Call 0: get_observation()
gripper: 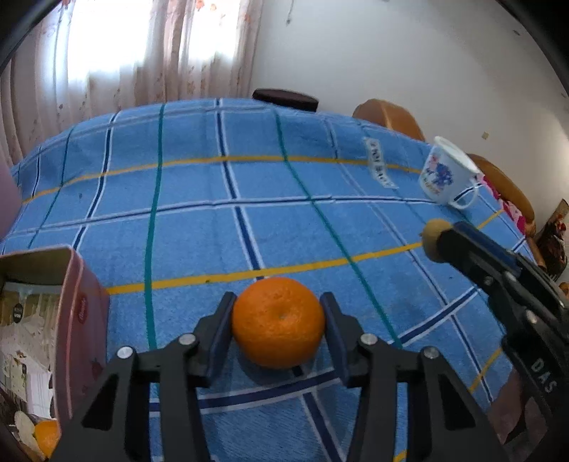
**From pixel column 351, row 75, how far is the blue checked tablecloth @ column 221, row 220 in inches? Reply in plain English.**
A string stretched from pixel column 351, row 75 to the blue checked tablecloth @ column 221, row 220 would measure 94.9 inches.

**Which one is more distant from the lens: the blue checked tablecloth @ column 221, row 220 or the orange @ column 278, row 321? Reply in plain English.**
Comparing the orange @ column 278, row 321 and the blue checked tablecloth @ column 221, row 220, the more distant object is the blue checked tablecloth.

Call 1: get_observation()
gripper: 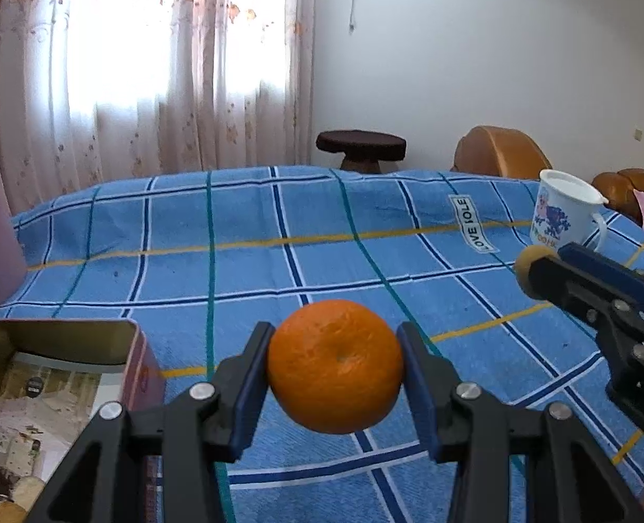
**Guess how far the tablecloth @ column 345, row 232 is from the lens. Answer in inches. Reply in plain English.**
From the look of it, the tablecloth @ column 345, row 232 is 13.9 inches from the camera.

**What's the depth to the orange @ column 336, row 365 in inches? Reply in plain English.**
Along the camera's viewing axis, the orange @ column 336, row 365 is 3.6 inches out.

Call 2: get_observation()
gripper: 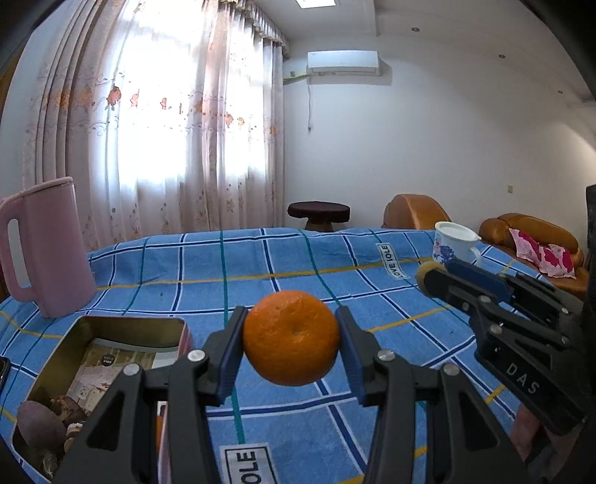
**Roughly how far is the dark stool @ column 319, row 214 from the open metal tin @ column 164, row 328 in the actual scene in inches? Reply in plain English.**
The actual distance between the dark stool @ column 319, row 214 and the open metal tin @ column 164, row 328 is close to 76.7 inches.

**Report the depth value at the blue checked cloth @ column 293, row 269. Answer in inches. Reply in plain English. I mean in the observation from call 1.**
The camera sees the blue checked cloth @ column 293, row 269 at a depth of 12.0 inches.

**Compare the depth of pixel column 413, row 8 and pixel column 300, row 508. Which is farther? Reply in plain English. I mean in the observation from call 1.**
In terms of distance to the camera, between pixel column 413, row 8 and pixel column 300, row 508 the larger belongs to pixel column 413, row 8.

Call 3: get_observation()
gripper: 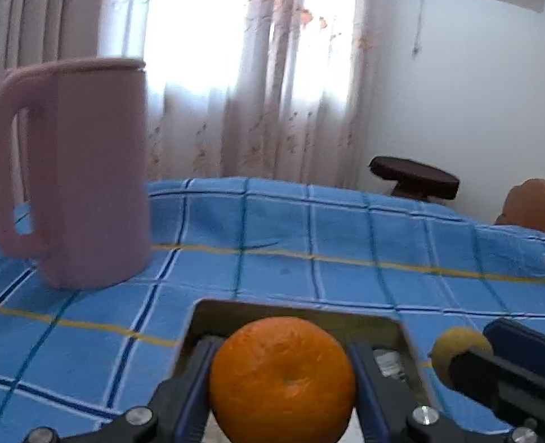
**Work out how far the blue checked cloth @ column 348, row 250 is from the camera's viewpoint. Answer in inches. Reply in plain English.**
The blue checked cloth @ column 348, row 250 sits 15.8 inches from the camera.

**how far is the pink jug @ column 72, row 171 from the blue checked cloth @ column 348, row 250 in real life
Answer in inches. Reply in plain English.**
From the blue checked cloth @ column 348, row 250 to the pink jug @ column 72, row 171 it is 12.2 inches.

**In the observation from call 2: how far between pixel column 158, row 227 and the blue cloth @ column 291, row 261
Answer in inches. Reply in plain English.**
The segment joining pixel column 158, row 227 and the blue cloth @ column 291, row 261 has a length of 40.1 inches.

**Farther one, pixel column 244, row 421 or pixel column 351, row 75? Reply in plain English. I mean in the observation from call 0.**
Seen from the camera, of pixel column 244, row 421 and pixel column 351, row 75 the further one is pixel column 351, row 75.

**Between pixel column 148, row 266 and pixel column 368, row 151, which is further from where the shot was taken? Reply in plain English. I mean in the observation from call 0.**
Checking pixel column 368, row 151 against pixel column 148, row 266, the farther from the camera turns out to be pixel column 368, row 151.

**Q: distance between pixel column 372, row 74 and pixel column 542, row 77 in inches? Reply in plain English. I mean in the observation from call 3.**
The 3D distance between pixel column 372, row 74 and pixel column 542, row 77 comes to 51.2 inches.

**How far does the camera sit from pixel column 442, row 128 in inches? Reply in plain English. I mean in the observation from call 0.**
The camera's distance to pixel column 442, row 128 comes out to 68.5 inches.

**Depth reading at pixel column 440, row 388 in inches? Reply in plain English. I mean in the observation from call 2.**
Pixel column 440, row 388 appears at a camera distance of 2.2 inches.

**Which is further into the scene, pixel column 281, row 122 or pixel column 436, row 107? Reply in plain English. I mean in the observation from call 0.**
Between pixel column 436, row 107 and pixel column 281, row 122, the one that lies farther from the camera is pixel column 436, row 107.

